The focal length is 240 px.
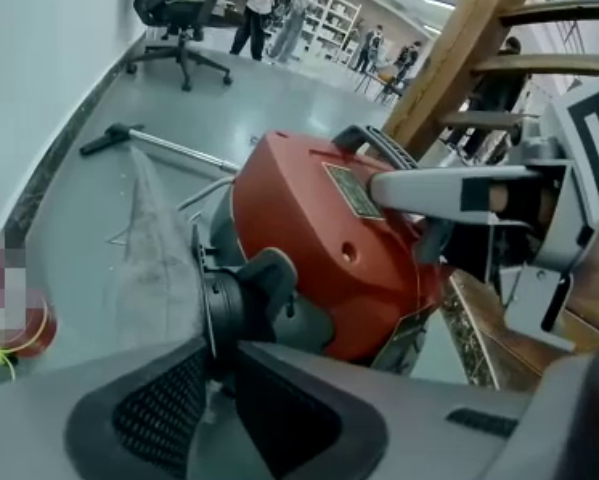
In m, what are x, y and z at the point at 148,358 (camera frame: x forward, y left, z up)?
(0.069, 0.050, -0.043)

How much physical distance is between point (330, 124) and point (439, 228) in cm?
170.9

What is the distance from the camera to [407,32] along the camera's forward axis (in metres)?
4.05

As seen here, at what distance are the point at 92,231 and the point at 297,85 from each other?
215.9 cm

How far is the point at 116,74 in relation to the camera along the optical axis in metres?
0.87

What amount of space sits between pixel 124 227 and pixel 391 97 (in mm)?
4924

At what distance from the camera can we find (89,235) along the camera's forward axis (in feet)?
1.40

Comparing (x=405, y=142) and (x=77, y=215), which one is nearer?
(x=77, y=215)

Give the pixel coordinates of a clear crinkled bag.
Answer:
[143,240]

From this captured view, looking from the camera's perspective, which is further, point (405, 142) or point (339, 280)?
point (405, 142)

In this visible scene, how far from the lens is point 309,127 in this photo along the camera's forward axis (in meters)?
1.45

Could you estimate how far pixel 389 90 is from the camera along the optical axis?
4102 mm

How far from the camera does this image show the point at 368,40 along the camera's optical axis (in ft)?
13.71

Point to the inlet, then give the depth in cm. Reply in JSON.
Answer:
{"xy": [244, 296], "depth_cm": 13.5}

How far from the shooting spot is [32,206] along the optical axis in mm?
346

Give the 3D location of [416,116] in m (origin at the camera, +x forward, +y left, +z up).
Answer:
(0.857, -0.459, 0.443)

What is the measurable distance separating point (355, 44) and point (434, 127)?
4.89 meters

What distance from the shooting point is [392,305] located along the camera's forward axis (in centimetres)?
16.1
